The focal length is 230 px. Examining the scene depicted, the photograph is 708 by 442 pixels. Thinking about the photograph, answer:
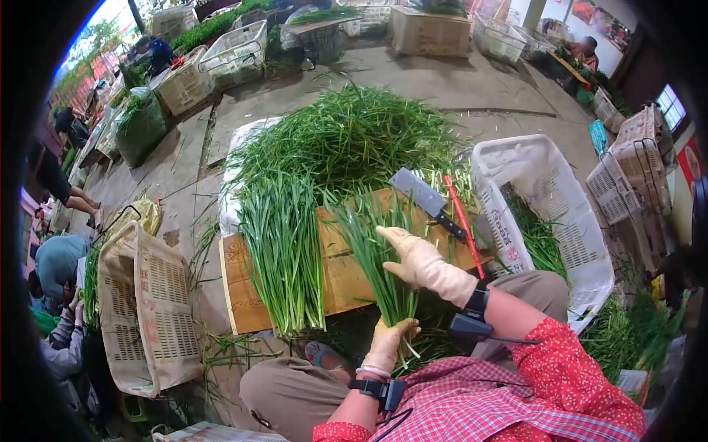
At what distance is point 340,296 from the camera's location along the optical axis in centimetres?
56.7

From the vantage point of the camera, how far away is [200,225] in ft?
3.07

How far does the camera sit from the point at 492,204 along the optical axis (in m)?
0.60

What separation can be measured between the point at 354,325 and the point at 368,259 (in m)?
0.32

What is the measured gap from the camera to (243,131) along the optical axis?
1125mm

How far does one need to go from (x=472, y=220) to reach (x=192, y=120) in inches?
79.30

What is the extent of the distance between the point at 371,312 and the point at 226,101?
1803 millimetres

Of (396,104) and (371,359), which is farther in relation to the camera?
(396,104)

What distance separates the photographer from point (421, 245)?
1.372 feet

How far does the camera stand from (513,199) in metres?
0.94

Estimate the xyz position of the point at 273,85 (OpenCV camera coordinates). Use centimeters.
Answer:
(-72.0, -113.5, 139.5)

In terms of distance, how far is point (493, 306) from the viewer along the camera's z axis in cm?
30.8

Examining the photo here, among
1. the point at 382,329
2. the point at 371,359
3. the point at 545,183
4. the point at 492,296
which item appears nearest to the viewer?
the point at 492,296

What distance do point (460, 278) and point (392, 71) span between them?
1609 mm

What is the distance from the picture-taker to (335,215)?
1.901 ft

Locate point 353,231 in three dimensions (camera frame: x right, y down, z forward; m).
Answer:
(-0.028, 0.004, 0.536)

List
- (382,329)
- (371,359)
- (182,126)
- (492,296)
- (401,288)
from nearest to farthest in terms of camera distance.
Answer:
(492,296) → (371,359) → (382,329) → (401,288) → (182,126)

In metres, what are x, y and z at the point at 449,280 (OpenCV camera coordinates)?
(0.138, 0.083, 0.351)

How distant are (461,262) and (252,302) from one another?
23.68 inches

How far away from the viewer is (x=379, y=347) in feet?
1.35

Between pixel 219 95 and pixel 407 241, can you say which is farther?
pixel 219 95

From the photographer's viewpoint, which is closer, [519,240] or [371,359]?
[371,359]

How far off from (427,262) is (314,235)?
13.43 inches
